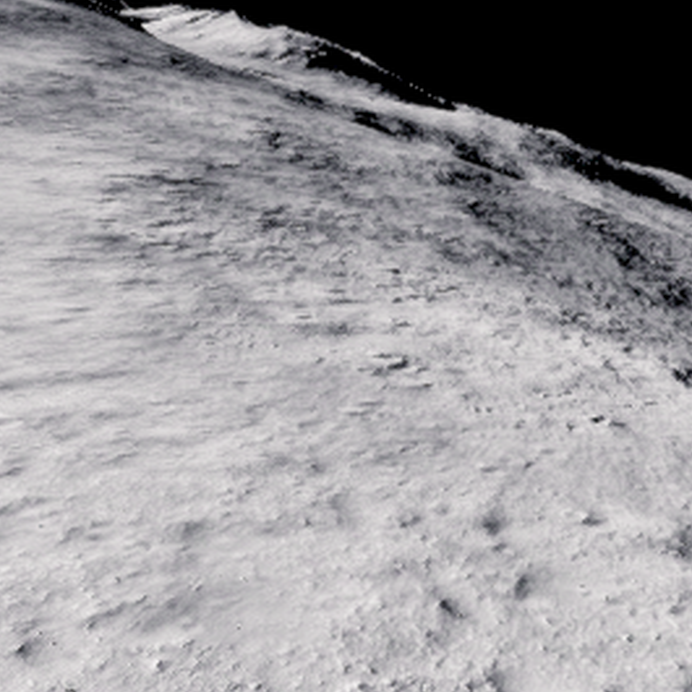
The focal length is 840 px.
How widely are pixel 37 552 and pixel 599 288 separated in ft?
176

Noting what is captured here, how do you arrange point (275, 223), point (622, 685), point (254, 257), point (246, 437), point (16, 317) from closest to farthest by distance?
point (622, 685) < point (246, 437) < point (16, 317) < point (254, 257) < point (275, 223)

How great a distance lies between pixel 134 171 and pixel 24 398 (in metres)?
41.6

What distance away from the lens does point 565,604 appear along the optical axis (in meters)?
9.78

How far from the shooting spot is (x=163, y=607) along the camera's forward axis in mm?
8639

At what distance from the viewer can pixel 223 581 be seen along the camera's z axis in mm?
9293

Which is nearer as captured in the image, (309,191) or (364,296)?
(364,296)

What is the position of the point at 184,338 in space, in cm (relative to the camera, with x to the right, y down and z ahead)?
(-386, -29, 2113)

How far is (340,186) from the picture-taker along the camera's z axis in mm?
67985

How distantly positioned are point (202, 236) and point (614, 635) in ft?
110

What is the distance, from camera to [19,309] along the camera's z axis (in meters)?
22.0

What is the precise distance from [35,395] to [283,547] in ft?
21.8

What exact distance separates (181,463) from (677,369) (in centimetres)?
2485

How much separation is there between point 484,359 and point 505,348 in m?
3.00

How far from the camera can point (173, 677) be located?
298 inches

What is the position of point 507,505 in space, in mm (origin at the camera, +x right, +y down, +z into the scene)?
(2480, 2340, 12660)

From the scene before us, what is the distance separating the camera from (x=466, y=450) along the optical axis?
15137mm

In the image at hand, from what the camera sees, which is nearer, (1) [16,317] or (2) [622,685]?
(2) [622,685]

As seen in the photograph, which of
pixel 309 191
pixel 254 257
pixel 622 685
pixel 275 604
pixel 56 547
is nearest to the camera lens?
pixel 622 685

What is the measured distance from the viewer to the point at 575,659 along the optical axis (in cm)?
864

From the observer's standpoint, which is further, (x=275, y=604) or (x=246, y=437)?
(x=246, y=437)

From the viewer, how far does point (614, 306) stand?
52.6 m

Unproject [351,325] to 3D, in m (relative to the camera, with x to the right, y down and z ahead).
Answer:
(0.28, -0.74, 26.54)
